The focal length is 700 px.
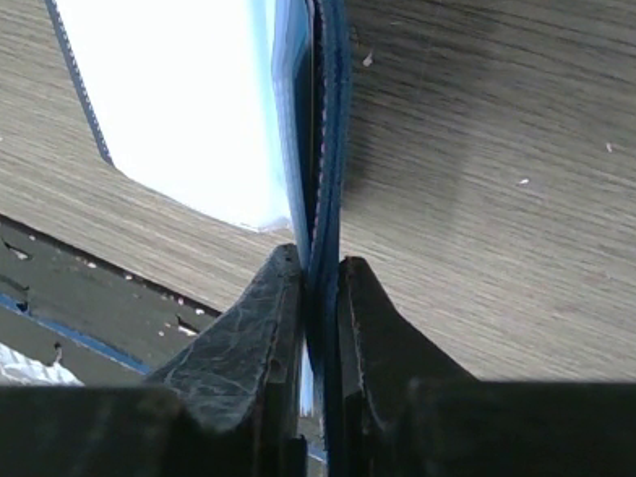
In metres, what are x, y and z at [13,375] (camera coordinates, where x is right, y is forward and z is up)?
(-0.175, 0.415, -0.078)

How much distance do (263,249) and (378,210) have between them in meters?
0.053

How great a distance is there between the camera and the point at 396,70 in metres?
0.171

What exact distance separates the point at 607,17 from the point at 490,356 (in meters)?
0.117

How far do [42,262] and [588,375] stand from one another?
0.236 m

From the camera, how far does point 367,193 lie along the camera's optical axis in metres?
0.203

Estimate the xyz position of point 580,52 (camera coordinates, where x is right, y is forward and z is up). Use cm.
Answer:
(5.7, 14.7, 4.0)

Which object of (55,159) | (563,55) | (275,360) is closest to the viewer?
(275,360)

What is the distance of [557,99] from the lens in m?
0.156

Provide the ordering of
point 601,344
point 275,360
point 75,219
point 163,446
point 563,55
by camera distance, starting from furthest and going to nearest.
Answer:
1. point 75,219
2. point 601,344
3. point 563,55
4. point 275,360
5. point 163,446

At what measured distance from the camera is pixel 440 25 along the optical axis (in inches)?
6.21

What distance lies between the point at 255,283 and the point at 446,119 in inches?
3.15

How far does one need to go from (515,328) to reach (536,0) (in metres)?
0.102

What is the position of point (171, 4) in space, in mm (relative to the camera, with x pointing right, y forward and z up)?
(-36, 169, 57)

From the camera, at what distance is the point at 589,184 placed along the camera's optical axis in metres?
0.167

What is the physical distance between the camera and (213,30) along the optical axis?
0.549ft

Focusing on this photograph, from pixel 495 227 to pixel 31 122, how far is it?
0.173 meters

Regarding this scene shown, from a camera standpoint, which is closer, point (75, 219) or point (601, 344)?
point (601, 344)

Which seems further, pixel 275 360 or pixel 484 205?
pixel 484 205

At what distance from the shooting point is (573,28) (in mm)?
144

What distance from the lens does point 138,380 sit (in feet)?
1.131

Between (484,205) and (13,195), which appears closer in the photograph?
(484,205)

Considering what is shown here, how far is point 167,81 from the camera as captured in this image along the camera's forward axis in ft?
0.622
